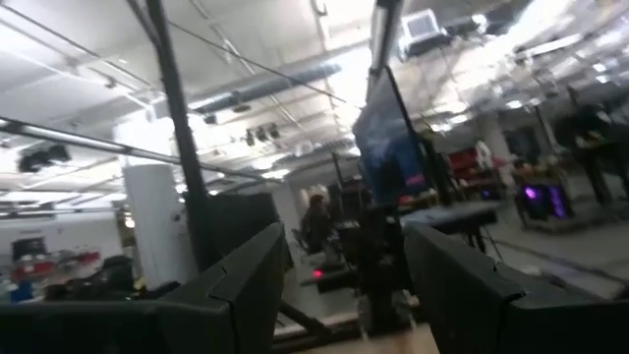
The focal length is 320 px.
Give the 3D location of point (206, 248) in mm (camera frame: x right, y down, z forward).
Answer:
(-259, 165, 756)

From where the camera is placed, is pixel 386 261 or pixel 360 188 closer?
pixel 360 188

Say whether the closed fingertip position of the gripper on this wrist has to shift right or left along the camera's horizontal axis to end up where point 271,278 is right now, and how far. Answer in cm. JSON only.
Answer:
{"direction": "left", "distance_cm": 2.3}

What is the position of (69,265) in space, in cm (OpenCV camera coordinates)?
(-306.1, 108.1, 392.2)

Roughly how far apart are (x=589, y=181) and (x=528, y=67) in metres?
1.909

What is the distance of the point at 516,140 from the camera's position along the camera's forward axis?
16.143ft

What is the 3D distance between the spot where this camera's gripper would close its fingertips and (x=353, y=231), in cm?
50.3

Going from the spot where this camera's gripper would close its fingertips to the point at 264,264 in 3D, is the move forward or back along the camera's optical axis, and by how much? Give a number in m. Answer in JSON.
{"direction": "back", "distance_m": 0.023}

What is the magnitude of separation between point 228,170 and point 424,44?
337.8 cm

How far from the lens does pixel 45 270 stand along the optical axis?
12.543 ft

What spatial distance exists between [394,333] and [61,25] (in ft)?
11.566

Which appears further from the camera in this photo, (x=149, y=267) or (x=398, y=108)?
(x=149, y=267)

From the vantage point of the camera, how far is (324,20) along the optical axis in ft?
11.095

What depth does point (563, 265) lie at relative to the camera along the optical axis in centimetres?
294.5

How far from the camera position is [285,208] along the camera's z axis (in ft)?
16.952

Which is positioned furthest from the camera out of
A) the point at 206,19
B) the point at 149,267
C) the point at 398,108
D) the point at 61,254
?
the point at 61,254

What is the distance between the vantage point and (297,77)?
385.1 cm

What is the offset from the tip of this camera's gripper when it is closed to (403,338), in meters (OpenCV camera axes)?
(0.168, 0.307, 0.536)

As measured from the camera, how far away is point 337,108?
16.610 ft

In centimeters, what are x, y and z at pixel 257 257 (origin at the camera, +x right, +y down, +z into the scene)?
(-1.5, 2.0, 8.1)

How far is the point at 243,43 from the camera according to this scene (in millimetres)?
3478

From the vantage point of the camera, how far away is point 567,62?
15.516 feet

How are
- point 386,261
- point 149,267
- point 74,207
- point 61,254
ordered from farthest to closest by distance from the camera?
point 74,207
point 61,254
point 149,267
point 386,261

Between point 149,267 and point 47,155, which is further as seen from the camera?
point 47,155

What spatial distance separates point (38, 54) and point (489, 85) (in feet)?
18.850

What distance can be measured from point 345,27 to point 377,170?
269.1cm

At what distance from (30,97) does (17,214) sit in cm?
180.4
